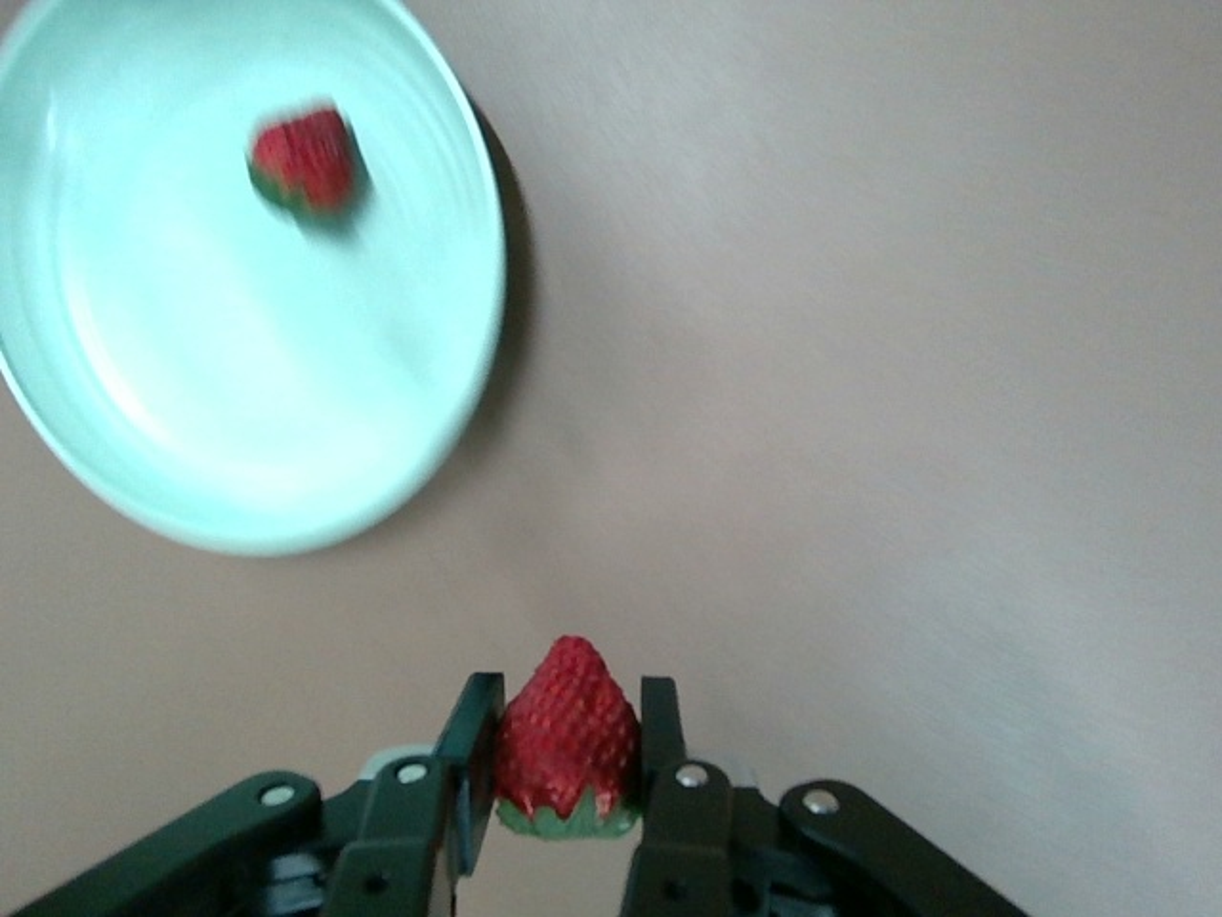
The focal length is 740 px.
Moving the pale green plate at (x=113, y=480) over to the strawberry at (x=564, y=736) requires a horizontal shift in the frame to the right.
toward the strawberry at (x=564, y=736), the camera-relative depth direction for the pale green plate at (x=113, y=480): closer
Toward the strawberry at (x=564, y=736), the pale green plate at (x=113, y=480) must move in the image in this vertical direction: down.
